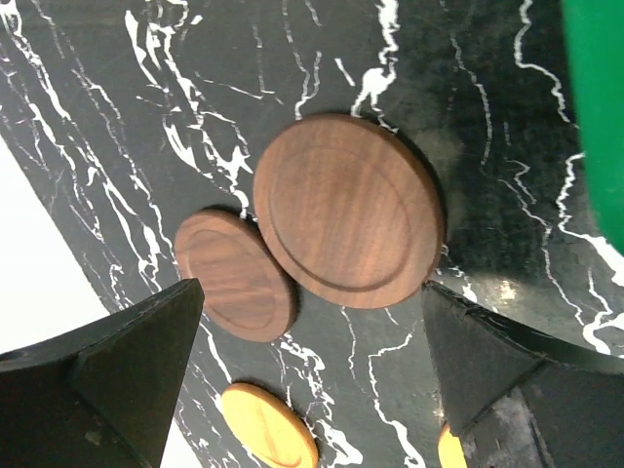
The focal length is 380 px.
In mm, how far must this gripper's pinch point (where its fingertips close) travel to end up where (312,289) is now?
42

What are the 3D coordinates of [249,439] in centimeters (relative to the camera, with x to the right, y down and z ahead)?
(-5.4, 16.8, 31.4)

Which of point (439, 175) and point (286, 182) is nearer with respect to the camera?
point (439, 175)

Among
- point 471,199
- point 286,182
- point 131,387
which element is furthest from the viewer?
point 286,182

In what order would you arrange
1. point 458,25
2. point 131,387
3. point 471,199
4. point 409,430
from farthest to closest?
point 409,430
point 471,199
point 458,25
point 131,387

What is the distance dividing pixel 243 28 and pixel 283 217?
0.266 feet

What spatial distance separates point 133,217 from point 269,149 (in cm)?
14.8

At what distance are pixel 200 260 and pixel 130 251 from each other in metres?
0.092

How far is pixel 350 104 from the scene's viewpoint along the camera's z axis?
0.472 feet

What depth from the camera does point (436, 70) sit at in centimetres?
12.3

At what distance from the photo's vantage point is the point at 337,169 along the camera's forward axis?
0.152 metres

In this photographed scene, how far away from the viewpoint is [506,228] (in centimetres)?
13.4

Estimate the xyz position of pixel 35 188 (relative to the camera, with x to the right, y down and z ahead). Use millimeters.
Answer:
(-242, -43, 328)

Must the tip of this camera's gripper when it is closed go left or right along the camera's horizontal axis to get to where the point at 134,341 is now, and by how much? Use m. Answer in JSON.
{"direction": "left", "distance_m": 0.043}

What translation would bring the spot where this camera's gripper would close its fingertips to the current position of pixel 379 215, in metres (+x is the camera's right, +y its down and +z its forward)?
(0.028, -0.028, 0.003)

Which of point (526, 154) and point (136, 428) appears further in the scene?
point (526, 154)

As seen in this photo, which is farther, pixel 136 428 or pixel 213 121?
pixel 213 121

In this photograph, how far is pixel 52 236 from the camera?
1.166 ft

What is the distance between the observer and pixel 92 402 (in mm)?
78

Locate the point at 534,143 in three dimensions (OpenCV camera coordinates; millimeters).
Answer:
(69, -29, 118)

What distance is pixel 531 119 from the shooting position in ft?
0.378

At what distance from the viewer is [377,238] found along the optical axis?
6.18 inches

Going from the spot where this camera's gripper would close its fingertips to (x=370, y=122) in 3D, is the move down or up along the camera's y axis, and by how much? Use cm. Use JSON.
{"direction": "up", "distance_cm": 6.2}

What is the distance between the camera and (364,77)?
0.447ft

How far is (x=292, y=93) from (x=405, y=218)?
2.69 inches

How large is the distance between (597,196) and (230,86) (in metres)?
0.148

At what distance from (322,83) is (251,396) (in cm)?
22.5
